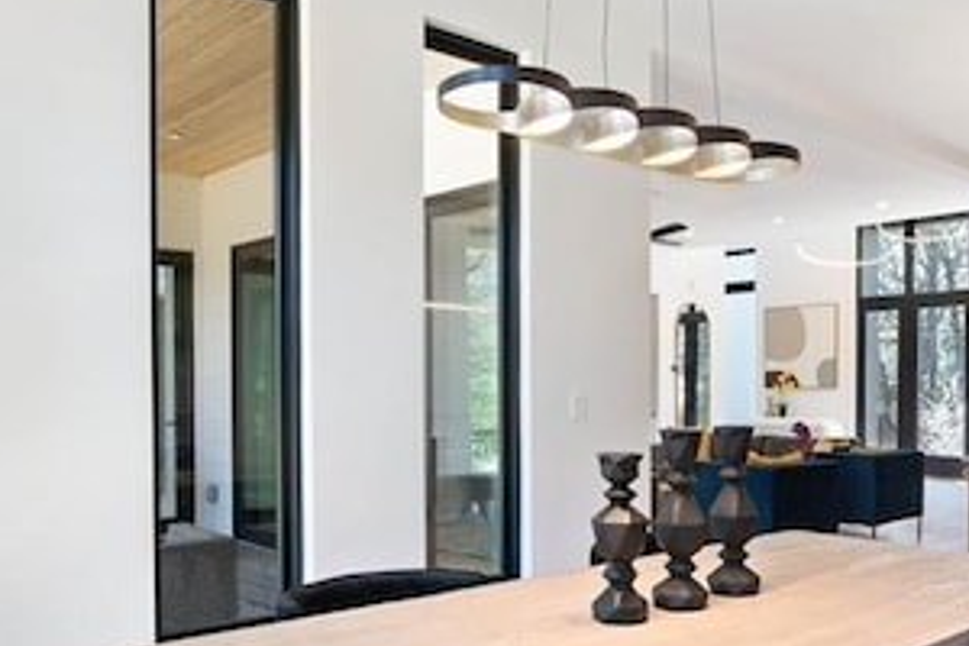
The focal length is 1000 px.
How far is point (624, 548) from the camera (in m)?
1.995
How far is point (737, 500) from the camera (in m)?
2.213
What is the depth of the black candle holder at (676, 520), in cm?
210.0
